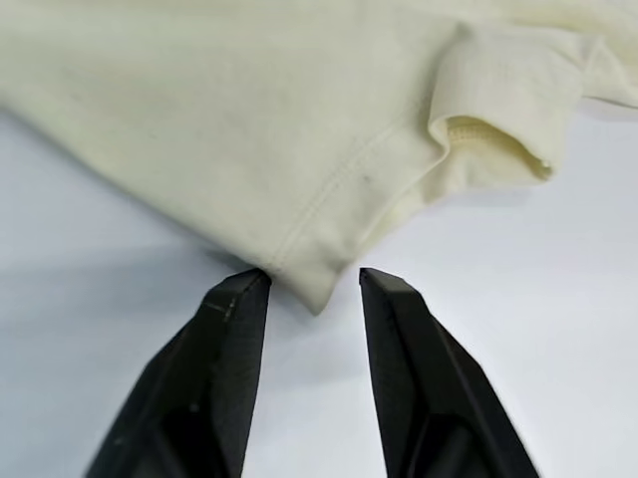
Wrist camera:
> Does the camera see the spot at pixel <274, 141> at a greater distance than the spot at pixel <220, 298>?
Yes.
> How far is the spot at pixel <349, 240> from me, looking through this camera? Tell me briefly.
Roughly 0.09 metres.
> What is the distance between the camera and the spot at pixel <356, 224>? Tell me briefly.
Roughly 0.09 metres.
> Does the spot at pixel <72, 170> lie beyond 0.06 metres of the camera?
Yes.
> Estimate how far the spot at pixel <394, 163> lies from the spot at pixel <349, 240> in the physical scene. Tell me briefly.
Close to 0.03 metres.
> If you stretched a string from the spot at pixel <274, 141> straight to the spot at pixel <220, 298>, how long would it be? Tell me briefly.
Best guess: 0.05 metres.
